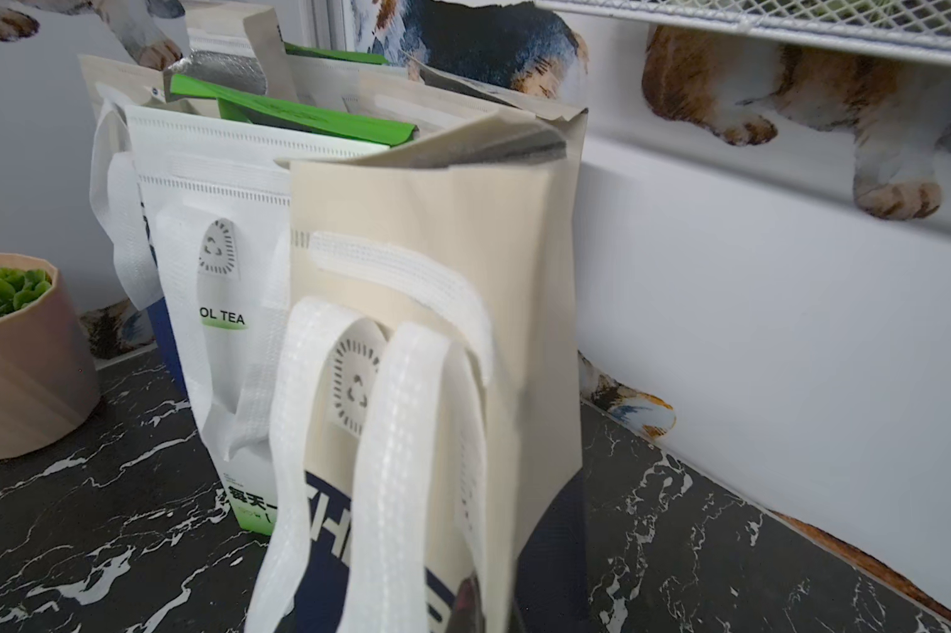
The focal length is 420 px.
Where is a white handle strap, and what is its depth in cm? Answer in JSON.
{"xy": [115, 203], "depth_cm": 26.2}
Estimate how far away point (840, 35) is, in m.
0.187
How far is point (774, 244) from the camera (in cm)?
33.8
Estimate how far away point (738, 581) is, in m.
0.340
